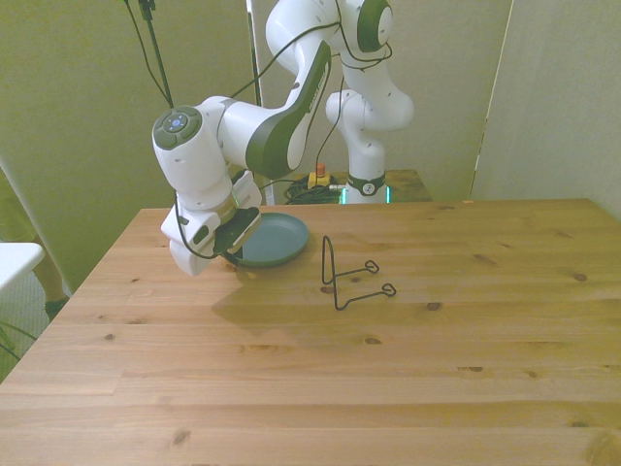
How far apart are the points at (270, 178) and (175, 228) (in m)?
0.170
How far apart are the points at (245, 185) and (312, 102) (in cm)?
18.8
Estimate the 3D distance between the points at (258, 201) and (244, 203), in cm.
4.5
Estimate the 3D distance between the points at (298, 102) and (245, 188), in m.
0.187
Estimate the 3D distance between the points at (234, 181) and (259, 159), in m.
0.135
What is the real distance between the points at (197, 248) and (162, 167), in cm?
15.7
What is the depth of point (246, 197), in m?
0.694
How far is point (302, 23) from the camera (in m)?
0.617
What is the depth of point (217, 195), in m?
0.576
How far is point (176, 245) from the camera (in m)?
0.607
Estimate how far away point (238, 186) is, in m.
0.667
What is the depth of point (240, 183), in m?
0.672
